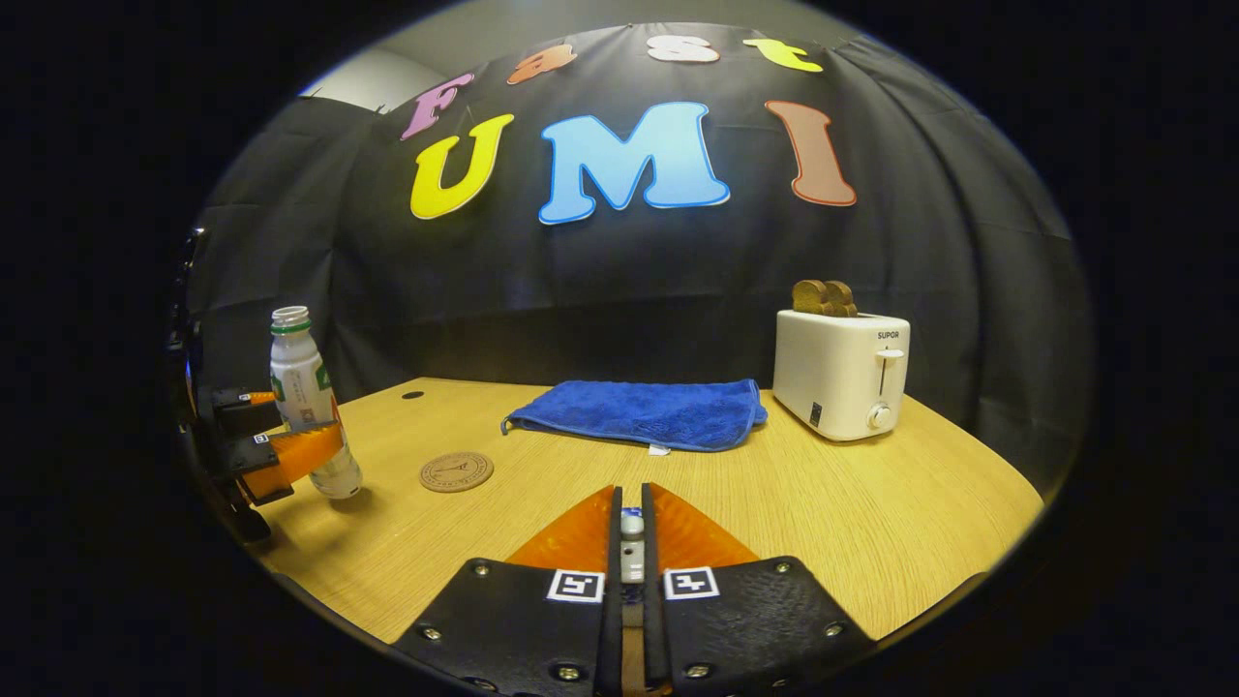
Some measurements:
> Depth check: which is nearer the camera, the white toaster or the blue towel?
The white toaster.
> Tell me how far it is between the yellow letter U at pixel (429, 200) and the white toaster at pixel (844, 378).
90.9 cm.
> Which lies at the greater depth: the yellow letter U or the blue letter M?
The yellow letter U.
